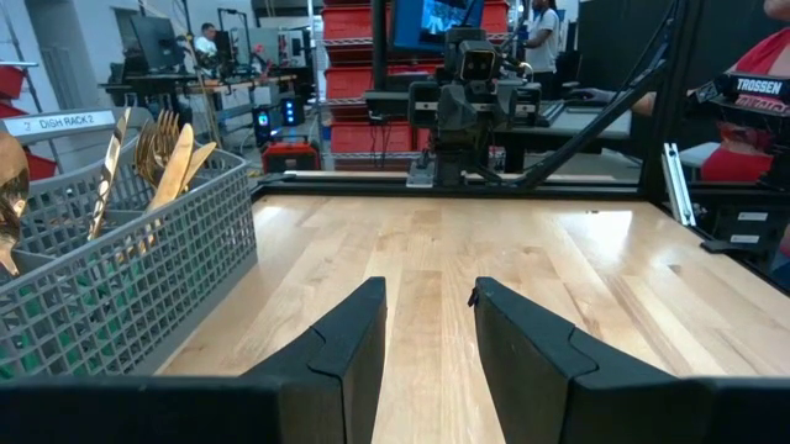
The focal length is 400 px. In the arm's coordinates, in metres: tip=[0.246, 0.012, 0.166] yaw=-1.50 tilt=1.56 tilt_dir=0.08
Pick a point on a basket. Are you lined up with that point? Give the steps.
Basket: pixel (111, 296)
Going straight down, the gripper lands: below the picture
Offset right in the picture ≈ -0.218 m
Offset up in the picture ≈ 0.149 m
Picture right, in the arm's axes = (cos(yaw), sin(yaw)) = (cos(-1.50), sin(-1.50)) = (0.071, -0.997)
Picture up, in the arm's axes = (-sin(yaw), cos(yaw)) = (0.997, 0.071)
Move = offset right × picture right + offset up × picture up = -0.218 × (0.071, -0.997) + 0.149 × (0.997, 0.071) = (0.133, 0.228) m
New position = tip + move = (0.246, 0.012) + (0.133, 0.228) = (0.379, 0.240) m
Distance to move = √(0.133² + 0.228²) = 0.264 m
Lined up (within 0.02 m)? 0.264 ≥ 0.02, so no
